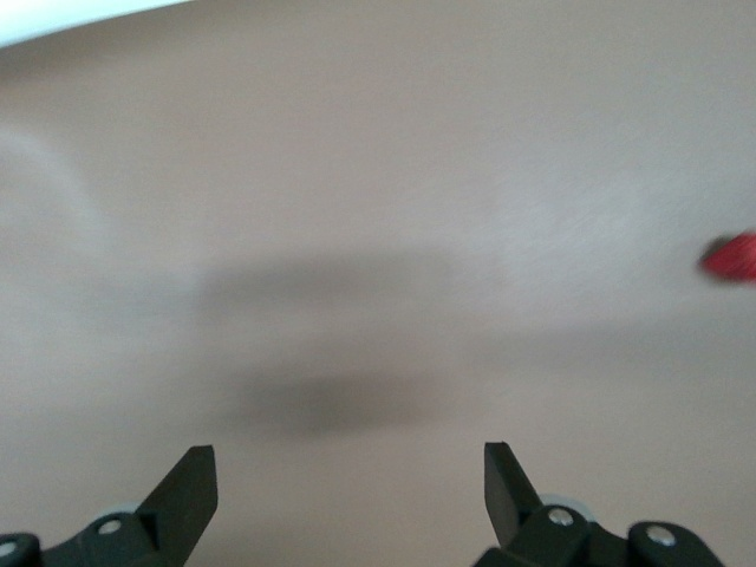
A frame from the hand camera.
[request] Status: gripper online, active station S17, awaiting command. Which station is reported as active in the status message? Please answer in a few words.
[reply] Station S17.
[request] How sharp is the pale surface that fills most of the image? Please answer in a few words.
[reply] Blurry and out of focus.
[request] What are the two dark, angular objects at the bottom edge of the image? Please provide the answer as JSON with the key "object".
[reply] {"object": "gripper fingers"}
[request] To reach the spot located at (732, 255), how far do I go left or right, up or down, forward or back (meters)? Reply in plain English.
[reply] Go 0.214 m right, 0.065 m up and 0.103 m forward.
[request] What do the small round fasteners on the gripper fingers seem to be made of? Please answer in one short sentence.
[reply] They seem to be made of metal.
